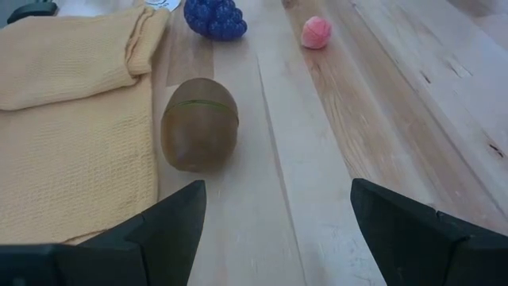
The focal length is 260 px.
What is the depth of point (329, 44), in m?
0.257
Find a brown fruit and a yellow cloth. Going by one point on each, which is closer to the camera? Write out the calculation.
Brown fruit: at (200, 117), depth ≈ 15.5 cm
Yellow cloth: at (78, 173), depth ≈ 18.2 cm
Depths: 15.5 < 18.2
Answer: brown fruit
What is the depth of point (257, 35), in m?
0.277
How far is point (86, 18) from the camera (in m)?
0.299
